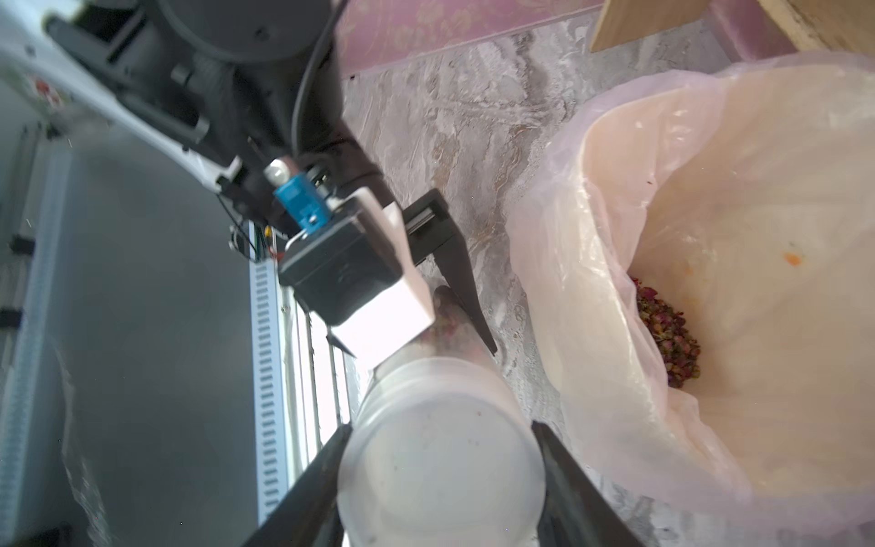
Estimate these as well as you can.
The straight-line distance between the gripper tips and the lid near x=440, y=478 is 2 cm.
